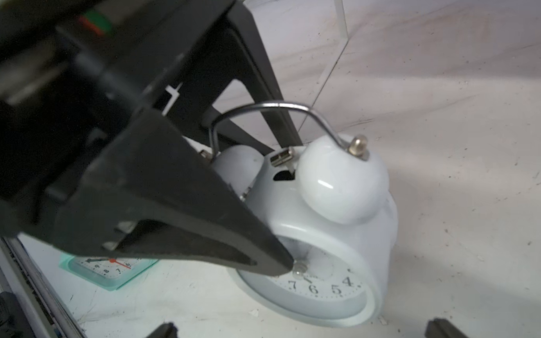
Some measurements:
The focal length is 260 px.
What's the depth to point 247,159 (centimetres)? About 12.1 centimetres.
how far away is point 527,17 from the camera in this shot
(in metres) Close to 0.283 metres.
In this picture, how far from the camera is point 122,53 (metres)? Point 122,53 sits about 0.072 metres away.
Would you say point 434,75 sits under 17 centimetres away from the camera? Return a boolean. false
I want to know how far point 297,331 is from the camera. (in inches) It's 7.6 inches away.
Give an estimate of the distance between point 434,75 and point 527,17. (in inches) I'd say 5.1 inches.
